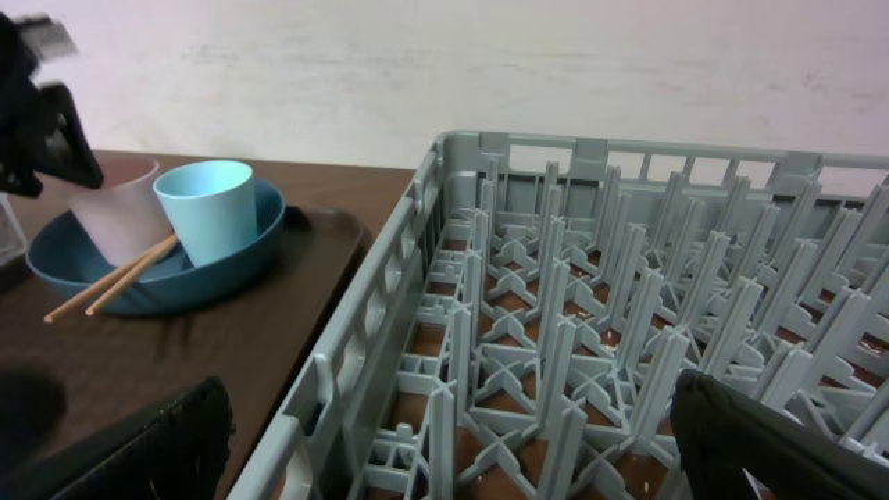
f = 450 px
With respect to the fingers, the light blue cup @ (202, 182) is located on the left.
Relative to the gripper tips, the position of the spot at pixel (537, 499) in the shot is lower.
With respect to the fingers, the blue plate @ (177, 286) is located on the left.
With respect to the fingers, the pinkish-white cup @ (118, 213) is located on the left.
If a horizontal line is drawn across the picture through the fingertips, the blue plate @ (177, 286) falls above it.
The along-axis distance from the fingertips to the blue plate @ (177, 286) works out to 0.219 m.
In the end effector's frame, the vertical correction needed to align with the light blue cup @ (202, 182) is 0.042 m down.
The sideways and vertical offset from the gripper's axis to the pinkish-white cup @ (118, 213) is 0.269 m to the left and 0.056 m down.
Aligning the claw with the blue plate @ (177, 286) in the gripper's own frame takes 0.198 m to the left and 0.094 m down.
